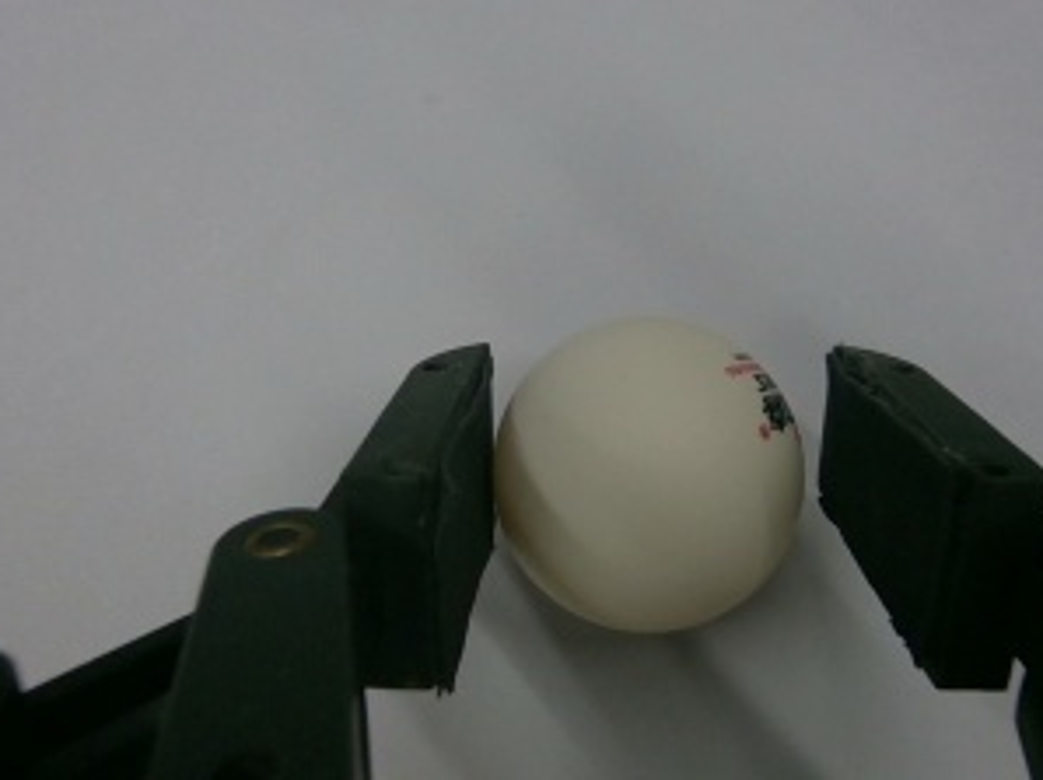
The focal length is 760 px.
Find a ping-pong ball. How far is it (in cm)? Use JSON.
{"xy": [649, 473], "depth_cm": 7.9}
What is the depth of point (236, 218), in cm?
13.2
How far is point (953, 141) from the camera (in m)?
0.14
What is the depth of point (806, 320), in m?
0.13
